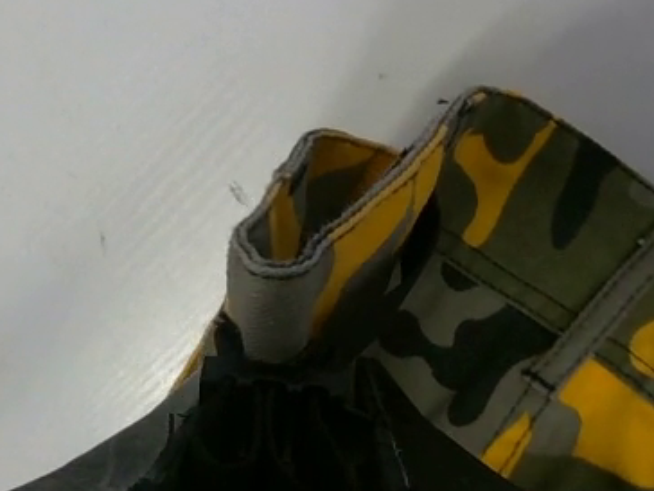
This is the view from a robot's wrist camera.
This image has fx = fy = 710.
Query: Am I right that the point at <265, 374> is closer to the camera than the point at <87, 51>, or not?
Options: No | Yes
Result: Yes
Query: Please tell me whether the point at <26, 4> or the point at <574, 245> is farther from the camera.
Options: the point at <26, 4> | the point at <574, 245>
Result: the point at <26, 4>
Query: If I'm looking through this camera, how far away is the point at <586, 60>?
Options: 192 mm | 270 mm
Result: 192 mm
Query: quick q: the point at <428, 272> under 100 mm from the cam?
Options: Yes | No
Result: No
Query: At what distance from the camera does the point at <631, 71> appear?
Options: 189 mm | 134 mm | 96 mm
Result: 189 mm
